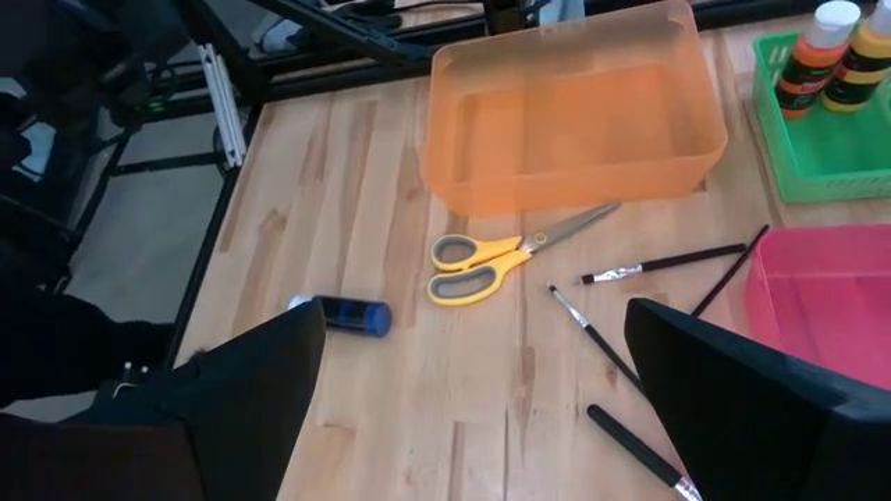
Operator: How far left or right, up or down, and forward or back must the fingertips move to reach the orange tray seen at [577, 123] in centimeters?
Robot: It needs 13.0 centimeters to the right, 0.9 centimeters up and 39.9 centimeters forward.
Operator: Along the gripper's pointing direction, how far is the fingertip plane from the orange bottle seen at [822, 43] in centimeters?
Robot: About 28.0 centimeters.
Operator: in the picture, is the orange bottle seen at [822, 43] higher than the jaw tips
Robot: Yes.
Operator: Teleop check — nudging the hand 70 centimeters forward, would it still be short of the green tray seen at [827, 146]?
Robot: no
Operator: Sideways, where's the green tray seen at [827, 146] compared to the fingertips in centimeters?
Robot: 32.2 centimeters to the right to line up with the green tray seen at [827, 146].
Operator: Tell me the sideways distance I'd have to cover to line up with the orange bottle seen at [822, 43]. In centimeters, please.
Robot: My estimate is 27.8 centimeters to the right.
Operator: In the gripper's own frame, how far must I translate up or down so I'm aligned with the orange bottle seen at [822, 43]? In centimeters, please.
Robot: The gripper's vertical error to the orange bottle seen at [822, 43], expressed in its own frame, is 8.0 centimeters up.
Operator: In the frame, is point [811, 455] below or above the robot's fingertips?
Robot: Point [811, 455] appears below the robot's fingertips in the frame.
